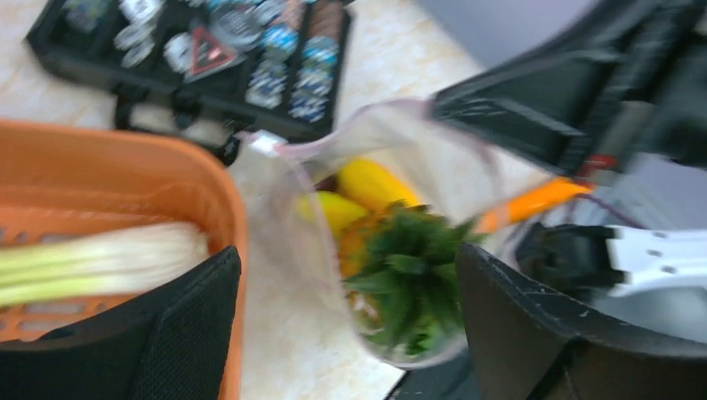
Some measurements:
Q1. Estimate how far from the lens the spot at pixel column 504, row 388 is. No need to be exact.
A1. It's about 4 in away.

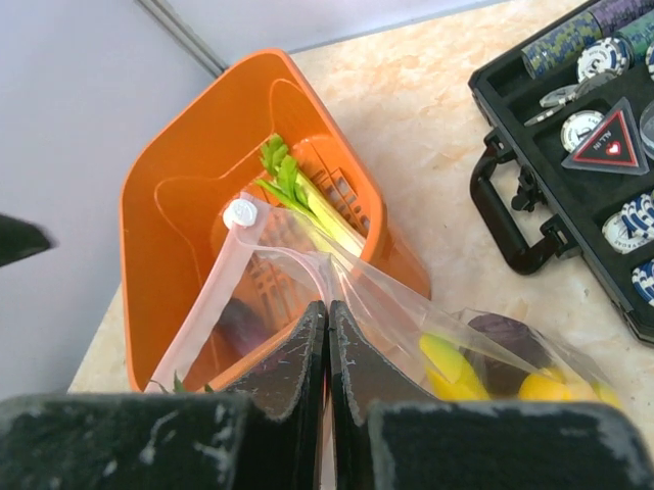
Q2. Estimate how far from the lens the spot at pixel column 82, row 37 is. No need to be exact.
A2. It's about 31 in away.

